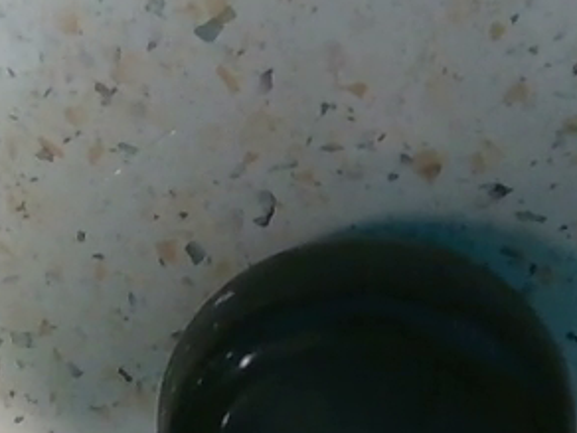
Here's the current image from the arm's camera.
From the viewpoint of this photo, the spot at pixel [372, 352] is 8.1 cm away.
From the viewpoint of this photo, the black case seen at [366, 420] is 8.3 cm away.
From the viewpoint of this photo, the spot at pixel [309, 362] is 8.1 cm away.
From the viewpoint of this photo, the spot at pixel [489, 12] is 8.2 cm away.
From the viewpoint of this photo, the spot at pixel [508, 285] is 9.1 cm away.
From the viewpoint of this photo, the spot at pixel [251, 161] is 9.0 cm away.
